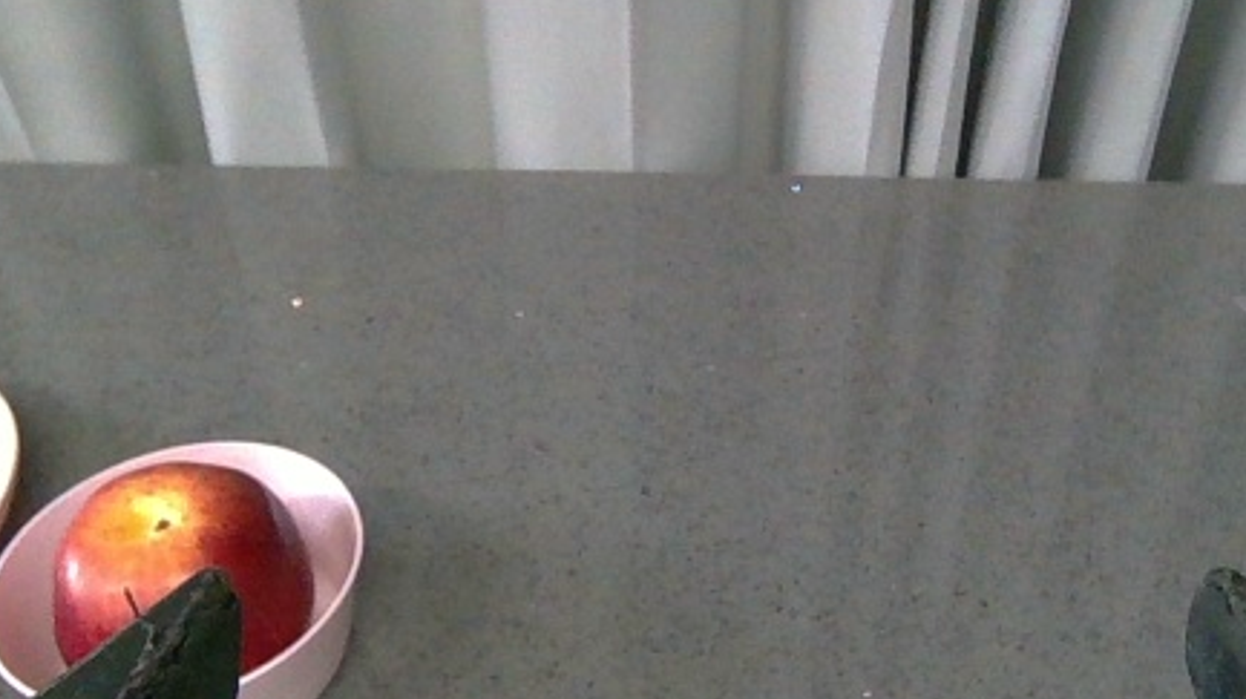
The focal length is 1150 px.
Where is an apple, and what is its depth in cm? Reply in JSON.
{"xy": [174, 519], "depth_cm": 34.6}
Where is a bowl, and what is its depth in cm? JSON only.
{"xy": [277, 691], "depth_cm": 35.8}
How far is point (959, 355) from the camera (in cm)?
55.7
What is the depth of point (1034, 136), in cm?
69.3
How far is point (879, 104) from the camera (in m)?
0.675
